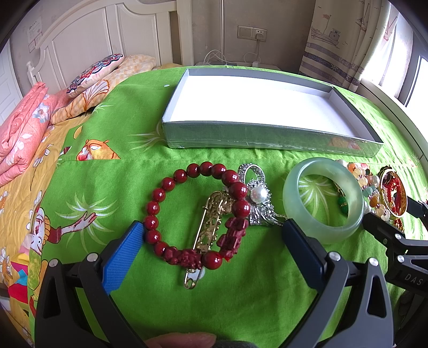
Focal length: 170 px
depth from camera for the empty grey tray near (x=267, y=134)
I need it in inches.

The camera is 5.6 inches from the empty grey tray near (x=267, y=134).

How far off is the silver pearl brooch near (x=258, y=198) from whoever took this picture? I need it in inches.

It's roughly 4.2 inches from the lens.

Would you say point (x=329, y=127) or point (x=208, y=230) is farther from the camera?

Point (x=329, y=127) is the more distant one.

Which is the more distant of point (x=141, y=43) and the gold pin brooch near (x=207, y=233)?

point (x=141, y=43)

Is it point (x=299, y=247) or point (x=170, y=49) that's farther from the camera?

The farther one is point (x=170, y=49).

how far point (x=141, y=43) from the silver pearl brooch near (x=258, y=198)
I need it in inches.

Close to 42.7 inches.

Would you say point (x=137, y=110) sits under 20 inches away from the camera?

Yes.

the depth at point (x=99, y=118)? I need it in inches.

Its depth is about 8.1 inches.

